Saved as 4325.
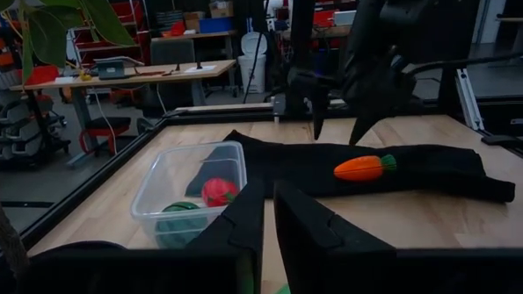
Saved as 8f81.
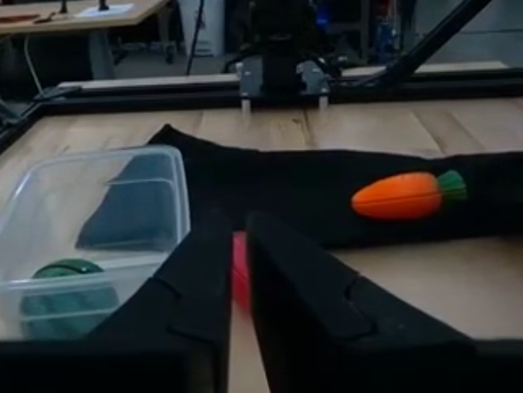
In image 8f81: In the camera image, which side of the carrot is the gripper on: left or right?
left
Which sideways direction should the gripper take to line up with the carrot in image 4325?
right
